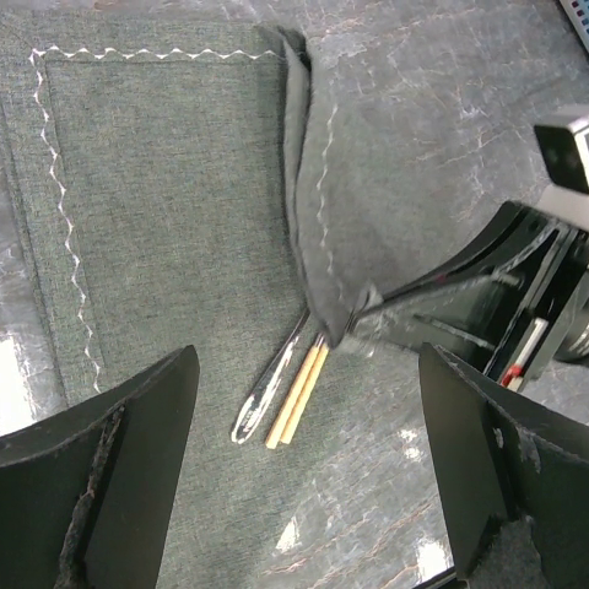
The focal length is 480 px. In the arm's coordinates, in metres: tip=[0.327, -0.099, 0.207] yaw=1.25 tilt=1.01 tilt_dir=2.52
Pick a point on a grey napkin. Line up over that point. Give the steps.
Grey napkin: pixel (158, 184)
Spot straight below the gripper: (189, 341)
Gap right in the image ≈ -0.022 m
Gap up in the image ≈ 0.105 m
Image right, in the arm's axes = (cos(yaw), sin(yaw)) = (cos(1.25), sin(1.25)) = (0.315, 0.949)
Image up, in the arm's axes = (-sin(yaw), cos(yaw)) = (-0.949, 0.315)
Move = gap right * image right + gap up * image up = -0.022 * (0.315, 0.949) + 0.105 * (-0.949, 0.315) = (-0.107, 0.012) m
New position = tip + move = (0.327, -0.099) + (-0.107, 0.012) = (0.220, -0.087) m
Distance to move = sqrt((-0.107)^2 + 0.012^2) = 0.108 m
Lined up already (within 0.02 m)? 0.108 >= 0.02, so no
